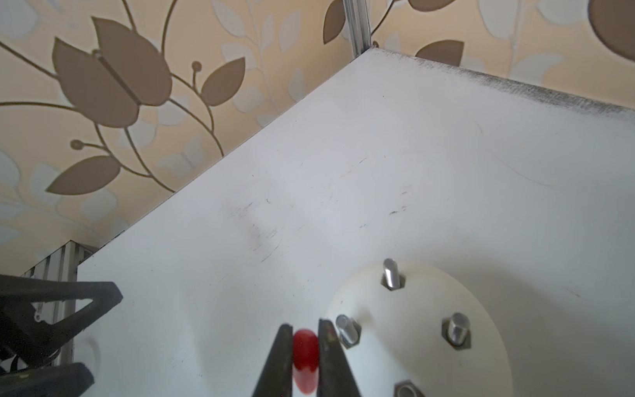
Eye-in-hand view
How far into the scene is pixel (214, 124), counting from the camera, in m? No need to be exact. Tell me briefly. Seen from the camera, pixel (214, 124) lies at a depth of 0.53 meters.
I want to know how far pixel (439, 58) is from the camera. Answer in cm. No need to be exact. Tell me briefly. From where the picture was taken, pixel (439, 58) is about 48 centimeters away.
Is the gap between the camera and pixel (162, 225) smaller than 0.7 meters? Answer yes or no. Yes
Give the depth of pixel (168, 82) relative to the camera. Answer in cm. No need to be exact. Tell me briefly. The distance between the lens and pixel (168, 82) is 44 centimeters.
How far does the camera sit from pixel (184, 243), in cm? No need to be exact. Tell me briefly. Relative to the camera, pixel (184, 243) sits at a depth of 39 centimeters.
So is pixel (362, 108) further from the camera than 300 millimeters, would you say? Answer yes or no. Yes
